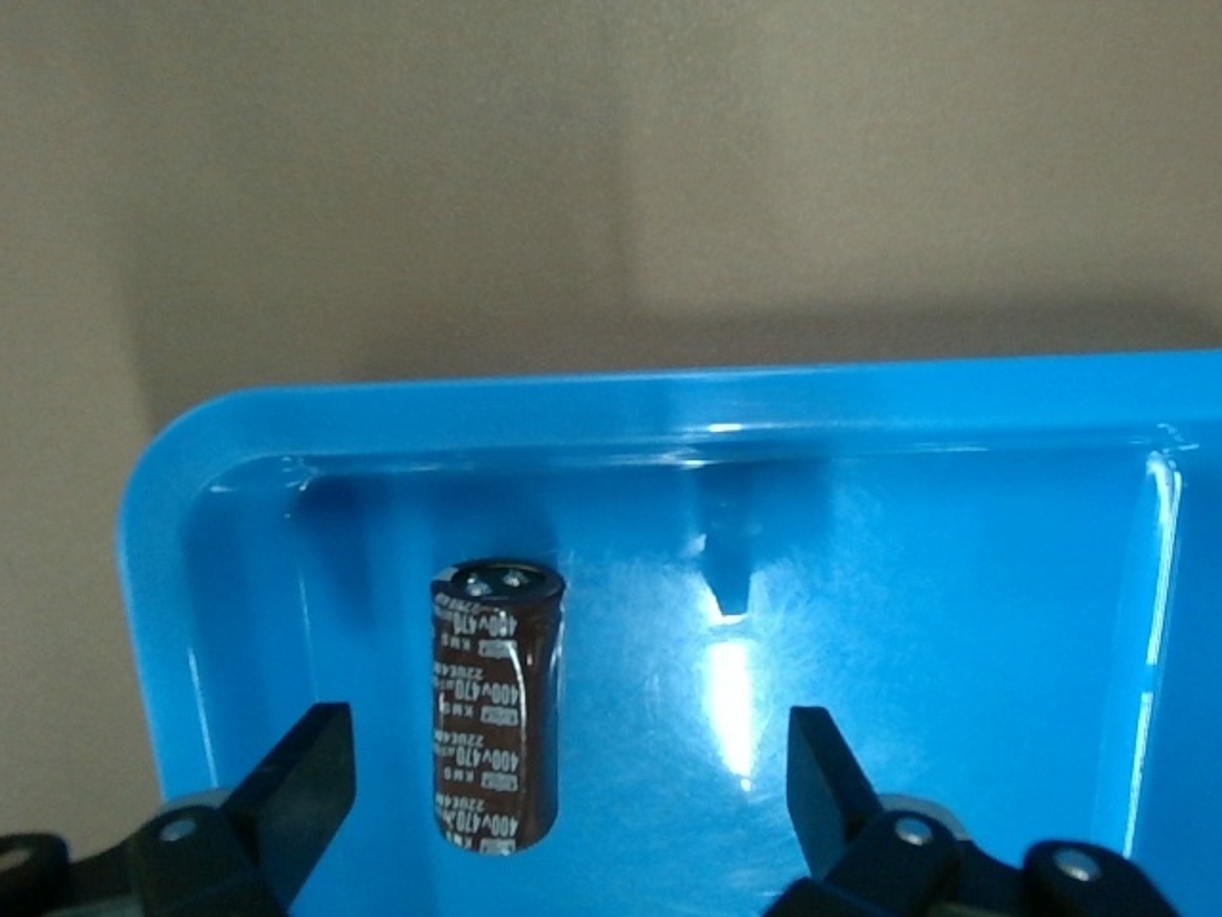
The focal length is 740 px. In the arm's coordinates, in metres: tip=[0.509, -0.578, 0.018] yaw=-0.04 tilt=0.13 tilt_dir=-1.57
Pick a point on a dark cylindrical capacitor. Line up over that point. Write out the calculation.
Dark cylindrical capacitor: pixel (493, 702)
Spot straight below the gripper: (576, 690)
Error right in the picture ~ -0.016 m
Error up in the picture ~ 0.014 m
Picture right, in the arm's axes = (cos(yaw), sin(yaw)) = (cos(-0.04), sin(-0.04)) = (0.999, -0.040)
Picture up, in the arm's axes = (-sin(yaw), cos(yaw)) = (0.040, 0.999)
Move = error right * picture right + error up * picture up = -0.016 * (0.999, -0.040) + 0.014 * (0.040, 0.999) = (-0.015, 0.015) m
Goal = tip + move = (0.509, -0.578) + (-0.015, 0.015) = (0.494, -0.563) m
Length of the move = sqrt((-0.015)**2 + 0.015**2) = 0.021 m
Lined up before the move (within 0.02 m)? 0.021 >= 0.02, so no
